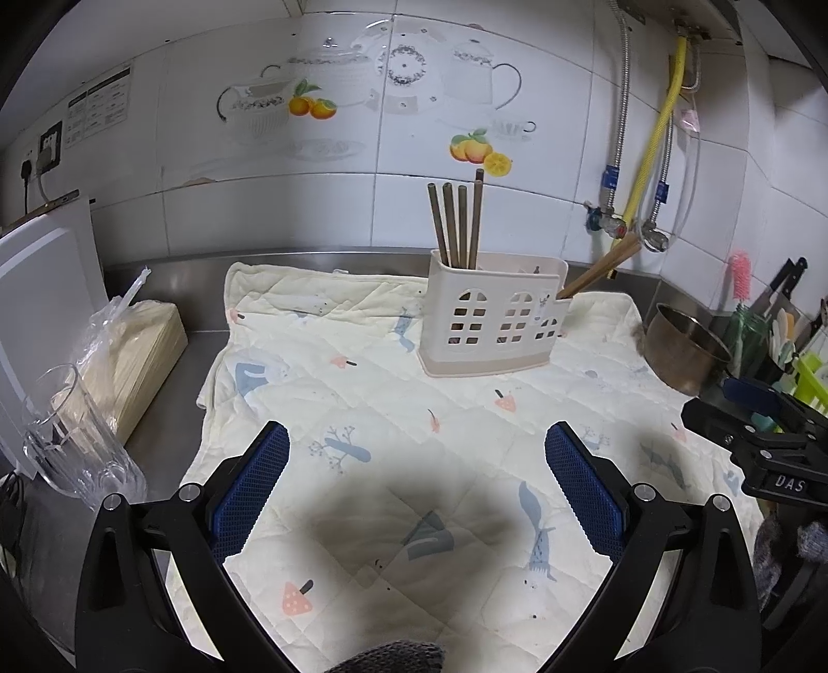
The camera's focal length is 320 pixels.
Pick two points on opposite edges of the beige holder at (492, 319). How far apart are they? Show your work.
Real size ≈ 15.6 cm
Opposite edges: (491, 374), (498, 254)
Apparent size = √((498 - 491)² + (374 - 254)²) = 120 px
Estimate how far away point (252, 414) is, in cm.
29.6
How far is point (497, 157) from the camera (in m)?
0.409
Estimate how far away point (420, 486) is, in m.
0.260
